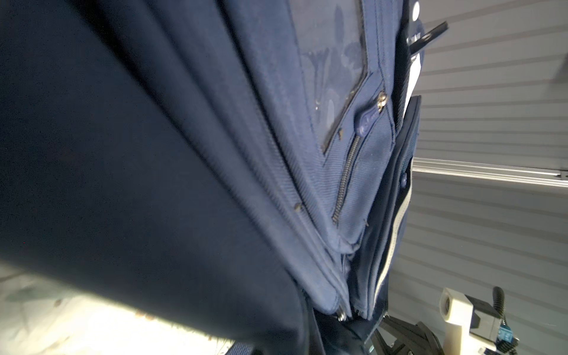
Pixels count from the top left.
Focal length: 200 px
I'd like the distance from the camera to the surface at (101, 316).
~9.7 centimetres

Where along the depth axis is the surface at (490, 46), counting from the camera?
~37.4 centimetres

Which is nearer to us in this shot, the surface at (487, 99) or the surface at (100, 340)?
the surface at (100, 340)

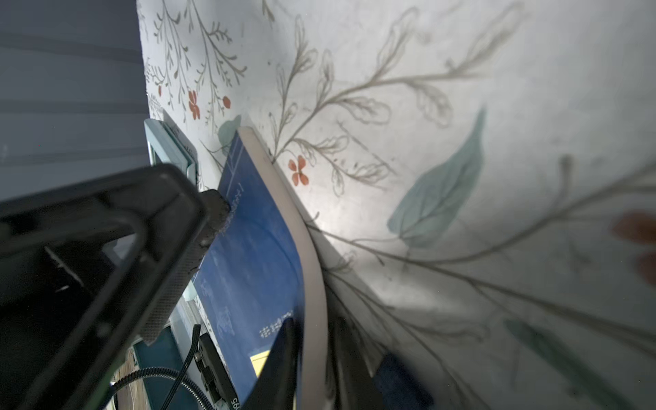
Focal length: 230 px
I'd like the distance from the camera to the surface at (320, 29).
~7.0 centimetres

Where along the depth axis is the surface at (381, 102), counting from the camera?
~6.1 centimetres

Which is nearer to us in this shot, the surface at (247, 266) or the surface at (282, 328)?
the surface at (282, 328)

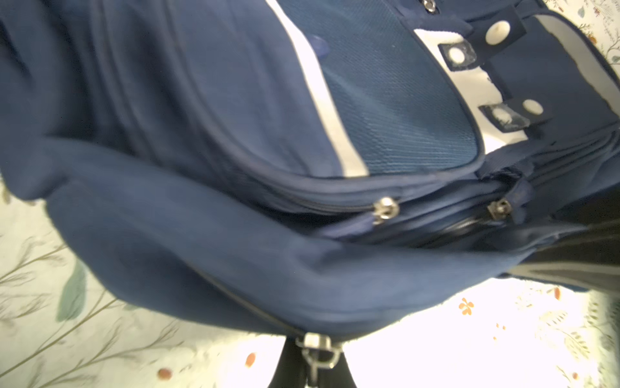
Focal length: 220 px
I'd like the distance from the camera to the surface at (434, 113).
~11.9 centimetres

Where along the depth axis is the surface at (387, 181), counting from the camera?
~8.7 centimetres

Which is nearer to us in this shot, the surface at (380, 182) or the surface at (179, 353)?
the surface at (380, 182)

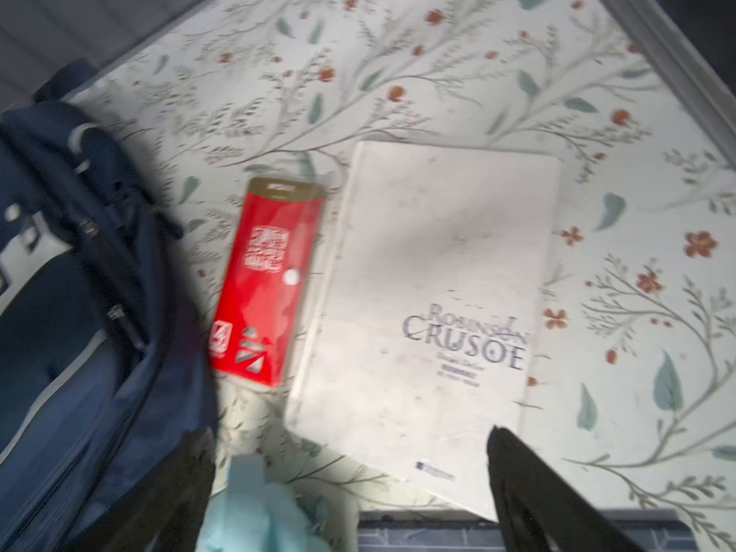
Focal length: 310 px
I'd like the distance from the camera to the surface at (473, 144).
~25.0 centimetres

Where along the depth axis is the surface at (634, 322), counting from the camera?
~20.4 centimetres

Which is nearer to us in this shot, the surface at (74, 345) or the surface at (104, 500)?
the surface at (104, 500)

